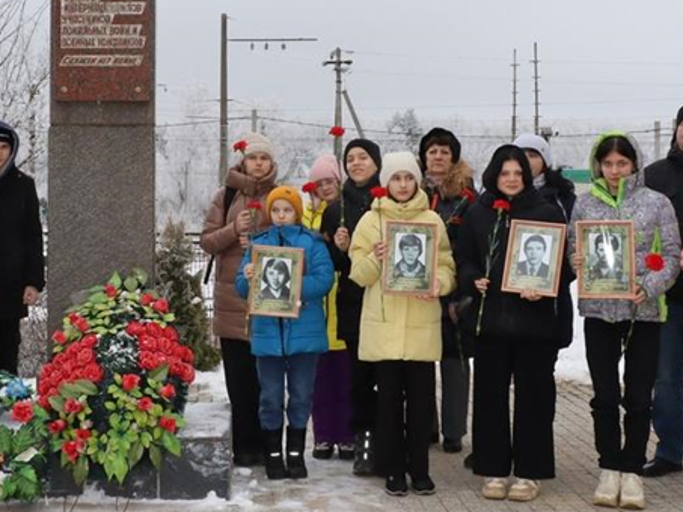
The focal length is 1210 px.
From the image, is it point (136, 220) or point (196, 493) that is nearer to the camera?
point (196, 493)

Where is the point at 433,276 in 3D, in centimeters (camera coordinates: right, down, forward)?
(47, 10, 631)

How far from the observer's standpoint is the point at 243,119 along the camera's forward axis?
59962 millimetres

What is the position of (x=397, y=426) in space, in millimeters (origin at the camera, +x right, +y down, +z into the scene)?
(290, 894, 6529)

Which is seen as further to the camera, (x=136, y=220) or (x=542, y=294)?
(x=136, y=220)

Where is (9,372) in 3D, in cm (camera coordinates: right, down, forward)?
(-200, 70, 730)

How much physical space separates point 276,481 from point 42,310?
332 inches

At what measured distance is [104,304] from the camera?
6.71 meters

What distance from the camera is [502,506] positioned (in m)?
6.27

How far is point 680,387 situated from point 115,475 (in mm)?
3203

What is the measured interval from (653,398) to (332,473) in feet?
6.00

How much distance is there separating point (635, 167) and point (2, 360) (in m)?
3.93

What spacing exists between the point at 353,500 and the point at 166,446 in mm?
986

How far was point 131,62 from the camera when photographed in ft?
24.4

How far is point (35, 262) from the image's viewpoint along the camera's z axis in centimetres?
721

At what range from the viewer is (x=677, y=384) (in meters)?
6.99

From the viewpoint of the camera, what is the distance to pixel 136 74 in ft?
24.4

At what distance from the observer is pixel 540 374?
6300 millimetres

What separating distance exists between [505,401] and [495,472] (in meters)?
0.38

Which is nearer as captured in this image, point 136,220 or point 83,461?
point 83,461

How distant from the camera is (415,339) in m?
6.41
